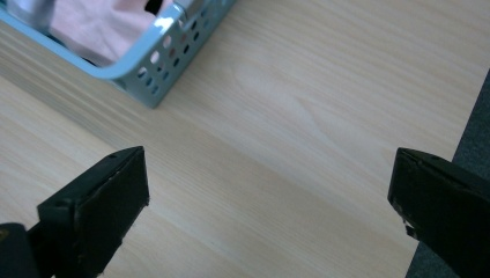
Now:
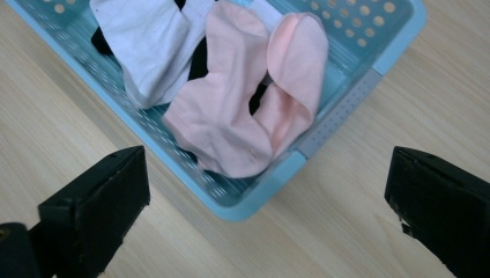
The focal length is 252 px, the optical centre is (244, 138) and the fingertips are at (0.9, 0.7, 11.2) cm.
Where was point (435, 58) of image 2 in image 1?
out of view
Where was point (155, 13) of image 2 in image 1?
out of view
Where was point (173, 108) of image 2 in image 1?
[59, 14]
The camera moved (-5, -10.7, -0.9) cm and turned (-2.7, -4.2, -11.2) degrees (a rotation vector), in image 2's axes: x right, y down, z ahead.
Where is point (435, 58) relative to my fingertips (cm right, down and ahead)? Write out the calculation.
Same point in image 1: out of view, so can't triangulate
Depth ~ 26.0 cm
Right of the camera ~ 19.9 cm
Down from the camera ~ -8.4 cm
Offset = (right, down, depth) - fingertips = (19.9, -8.4, 26.0) - (0.9, 0.7, 11.2) = (19.0, -9.1, 14.8) cm
Between the fingers? no
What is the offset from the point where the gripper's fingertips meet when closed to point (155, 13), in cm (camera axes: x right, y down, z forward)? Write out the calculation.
Same point in image 1: out of view, so can't triangulate
Depth ~ 25.2 cm
Right of the camera = (x - centre x) * depth / focal length = (155 - 244) * 25.2 / 252 = -8.9 cm
Down from the camera = (y - centre y) * depth / focal length = (13 - 138) * 25.2 / 252 = -12.5 cm
Offset = (right, down, depth) - fingertips = (-8.9, -12.5, 25.2) - (0.9, 0.7, 11.2) = (-9.8, -13.2, 14.0) cm
Between the fingers? no
